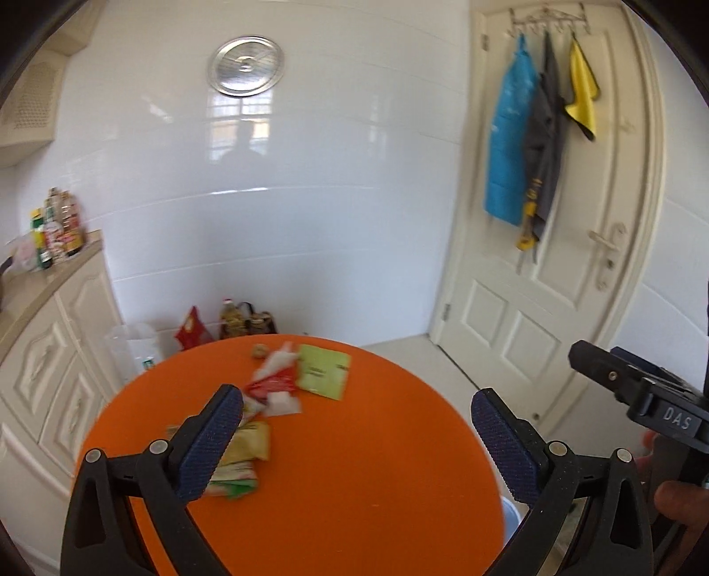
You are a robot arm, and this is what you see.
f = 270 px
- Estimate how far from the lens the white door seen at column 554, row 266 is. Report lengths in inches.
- About 35.1 in.
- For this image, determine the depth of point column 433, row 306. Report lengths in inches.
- 68.9 in, roughly.
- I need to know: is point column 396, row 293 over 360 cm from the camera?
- no
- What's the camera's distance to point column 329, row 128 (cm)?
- Roughly 106.2 cm from the viewpoint.
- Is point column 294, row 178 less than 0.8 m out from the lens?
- no
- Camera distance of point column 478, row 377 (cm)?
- Somewhere near 138.4 cm.
